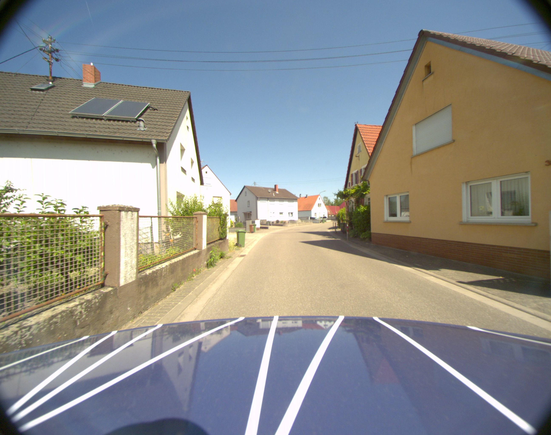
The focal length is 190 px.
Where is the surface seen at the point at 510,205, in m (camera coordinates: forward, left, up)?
(5.21, -6.30, 0.39)

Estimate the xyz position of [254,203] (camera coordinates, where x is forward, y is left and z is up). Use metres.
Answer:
(43.10, 4.89, 3.68)

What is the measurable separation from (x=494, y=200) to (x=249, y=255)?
8422 millimetres

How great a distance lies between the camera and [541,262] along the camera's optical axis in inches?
174

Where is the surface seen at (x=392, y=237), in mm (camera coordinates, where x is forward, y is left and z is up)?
(8914, -5321, -844)

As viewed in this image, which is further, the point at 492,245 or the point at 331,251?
the point at 331,251

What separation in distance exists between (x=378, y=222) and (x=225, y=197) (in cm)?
2618

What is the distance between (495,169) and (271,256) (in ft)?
24.8

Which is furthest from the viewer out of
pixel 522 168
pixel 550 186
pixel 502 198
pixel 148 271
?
pixel 502 198

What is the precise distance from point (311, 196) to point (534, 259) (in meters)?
59.2

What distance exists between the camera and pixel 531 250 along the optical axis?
4562mm

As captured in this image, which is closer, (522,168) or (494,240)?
(522,168)

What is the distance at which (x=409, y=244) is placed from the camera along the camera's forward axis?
793 cm

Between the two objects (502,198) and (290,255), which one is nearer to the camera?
(502,198)

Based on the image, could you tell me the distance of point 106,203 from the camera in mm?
7263

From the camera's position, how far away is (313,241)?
13.5m

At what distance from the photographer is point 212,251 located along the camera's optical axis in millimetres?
6517

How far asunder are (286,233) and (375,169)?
12.7 m

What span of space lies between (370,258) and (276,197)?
35.4 metres

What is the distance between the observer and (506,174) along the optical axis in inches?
195

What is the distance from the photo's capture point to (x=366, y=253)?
9.06 meters

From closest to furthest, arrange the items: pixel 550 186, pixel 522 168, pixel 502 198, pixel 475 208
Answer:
pixel 550 186 < pixel 522 168 < pixel 502 198 < pixel 475 208

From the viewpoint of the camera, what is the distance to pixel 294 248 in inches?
414
